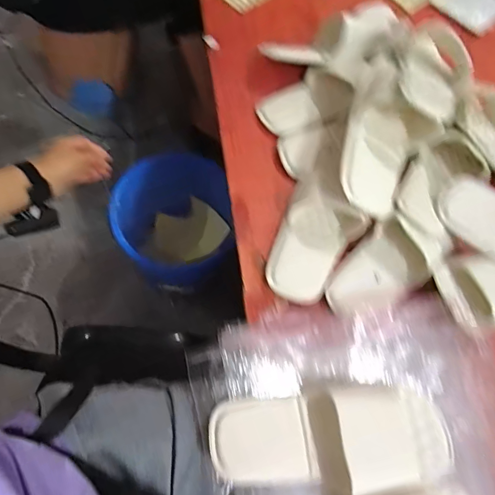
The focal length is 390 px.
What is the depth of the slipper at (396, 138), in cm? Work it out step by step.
Opposite edges: (429, 59), (344, 194)
Actual size across the view ≈ 21.9 cm
Size in the image = √((429 - 344)² + (194 - 59)²) = 160 px
Distance from the camera = focal length × actual size / size in the image = 390 × 21.9 / 160 = 53.4 cm
